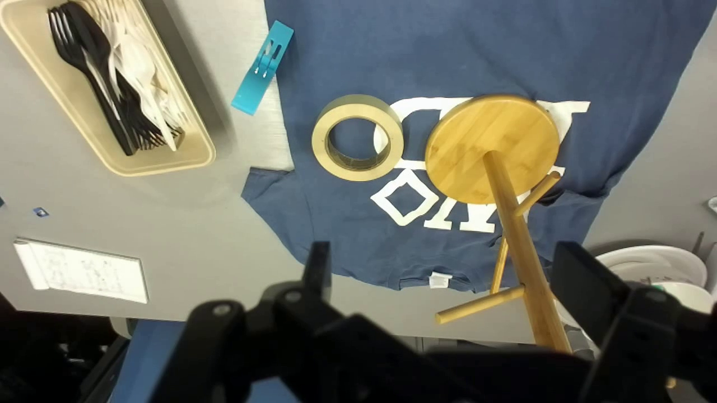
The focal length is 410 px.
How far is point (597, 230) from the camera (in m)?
0.600
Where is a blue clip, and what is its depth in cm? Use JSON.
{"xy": [260, 74], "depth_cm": 39.5}
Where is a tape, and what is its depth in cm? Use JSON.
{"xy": [362, 107], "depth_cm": 47.3}
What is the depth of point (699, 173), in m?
0.523
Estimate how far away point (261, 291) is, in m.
0.778
